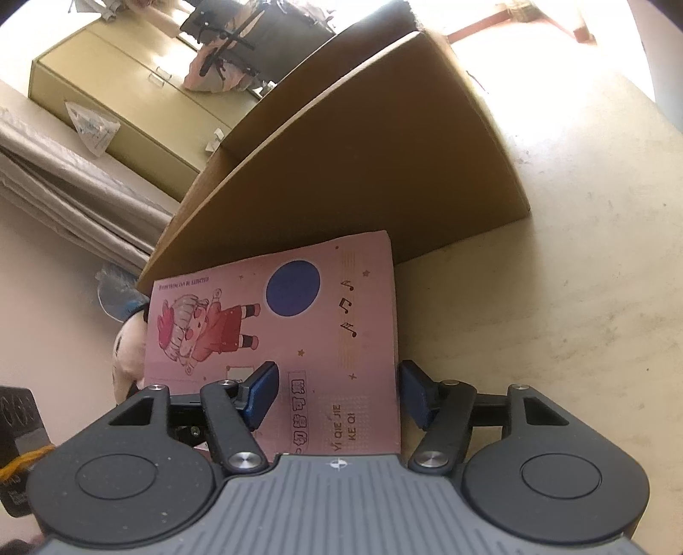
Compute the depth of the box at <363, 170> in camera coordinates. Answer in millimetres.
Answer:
About 143 mm
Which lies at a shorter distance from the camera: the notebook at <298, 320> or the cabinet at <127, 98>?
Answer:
The notebook
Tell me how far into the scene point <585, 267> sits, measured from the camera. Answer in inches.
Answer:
About 4.3 in
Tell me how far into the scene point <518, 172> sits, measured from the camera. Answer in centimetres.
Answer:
About 16.0 cm
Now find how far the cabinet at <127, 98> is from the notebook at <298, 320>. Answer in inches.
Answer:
About 54.9 in
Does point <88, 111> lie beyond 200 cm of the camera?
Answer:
No
